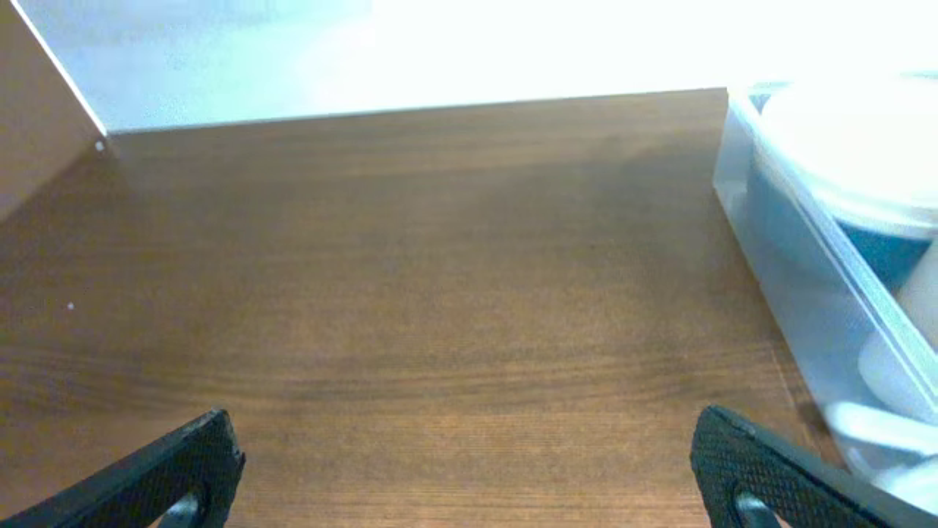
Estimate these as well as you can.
The container at pixel (781,253), relative to the gripper: left side or right side?
Right.
How far ahead of the fingertips is the container at pixel (781,253), measured along the gripper's pointing direction? I need it in cm. Round it.
Approx. 21 centimeters.
